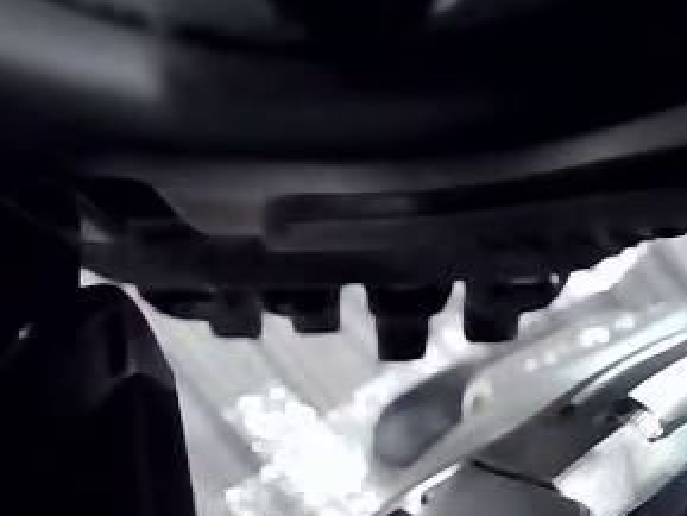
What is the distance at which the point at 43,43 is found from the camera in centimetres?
4.8

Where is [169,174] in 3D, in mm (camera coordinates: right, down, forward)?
(-13, -6, 56)

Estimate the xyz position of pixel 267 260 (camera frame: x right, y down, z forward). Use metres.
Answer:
(-0.007, 0.000, 0.070)

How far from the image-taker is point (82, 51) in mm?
49

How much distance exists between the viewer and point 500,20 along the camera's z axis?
2.05 inches

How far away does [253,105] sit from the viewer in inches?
2.08

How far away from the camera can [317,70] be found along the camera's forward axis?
0.173 ft

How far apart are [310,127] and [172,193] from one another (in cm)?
1.3

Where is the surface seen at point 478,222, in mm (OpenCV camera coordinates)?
(12, -3, 67)

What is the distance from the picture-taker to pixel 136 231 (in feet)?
0.213

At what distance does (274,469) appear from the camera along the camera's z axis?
59.2 cm

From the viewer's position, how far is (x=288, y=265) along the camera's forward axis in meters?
0.072

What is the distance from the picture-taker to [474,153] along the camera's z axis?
5.7 centimetres
